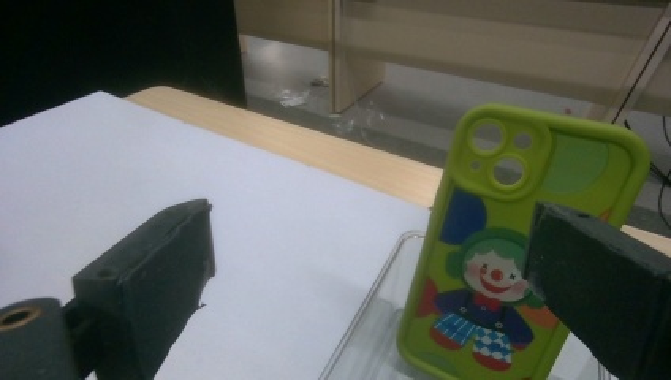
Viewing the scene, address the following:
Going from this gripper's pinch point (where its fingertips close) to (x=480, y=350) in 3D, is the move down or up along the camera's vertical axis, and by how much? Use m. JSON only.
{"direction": "down", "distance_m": 0.081}

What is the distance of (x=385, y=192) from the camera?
37.3 centimetres

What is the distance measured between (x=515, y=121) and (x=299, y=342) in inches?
7.22

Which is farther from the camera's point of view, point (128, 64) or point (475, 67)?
point (475, 67)

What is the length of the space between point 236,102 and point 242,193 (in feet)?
4.10

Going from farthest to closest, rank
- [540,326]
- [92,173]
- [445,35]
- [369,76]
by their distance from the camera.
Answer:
[369,76]
[445,35]
[92,173]
[540,326]

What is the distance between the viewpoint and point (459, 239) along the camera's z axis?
0.18 m

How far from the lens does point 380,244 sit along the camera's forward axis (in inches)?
11.58

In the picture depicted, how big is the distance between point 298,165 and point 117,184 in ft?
0.62

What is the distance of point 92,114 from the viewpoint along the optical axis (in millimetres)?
473

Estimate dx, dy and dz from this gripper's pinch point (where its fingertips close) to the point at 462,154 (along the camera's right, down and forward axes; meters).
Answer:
(0.053, -0.024, 0.053)

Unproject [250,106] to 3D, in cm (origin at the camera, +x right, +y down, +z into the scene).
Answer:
(-47.1, -46.6, 192.0)

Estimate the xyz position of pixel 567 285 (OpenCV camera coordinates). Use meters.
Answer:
(0.053, 0.022, 0.078)

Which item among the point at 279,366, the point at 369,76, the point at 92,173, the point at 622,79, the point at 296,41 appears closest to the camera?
the point at 279,366

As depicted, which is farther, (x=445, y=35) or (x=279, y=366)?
(x=445, y=35)

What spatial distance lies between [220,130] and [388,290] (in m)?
0.34

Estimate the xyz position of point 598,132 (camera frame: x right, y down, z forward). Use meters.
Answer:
(0.110, -0.024, 0.143)

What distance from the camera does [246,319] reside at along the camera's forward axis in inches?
9.44

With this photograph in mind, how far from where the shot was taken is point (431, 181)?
15.34 inches

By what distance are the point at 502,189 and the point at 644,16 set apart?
1.37 metres

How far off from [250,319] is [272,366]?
0.04m

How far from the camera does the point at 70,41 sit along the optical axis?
3.369 feet

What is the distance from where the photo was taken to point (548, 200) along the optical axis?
0.511 feet

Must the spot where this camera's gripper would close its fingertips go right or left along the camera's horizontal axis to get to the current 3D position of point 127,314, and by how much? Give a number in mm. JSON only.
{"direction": "left", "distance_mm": 44}

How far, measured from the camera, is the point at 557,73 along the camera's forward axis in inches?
50.02

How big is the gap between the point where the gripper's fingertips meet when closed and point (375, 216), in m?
0.21
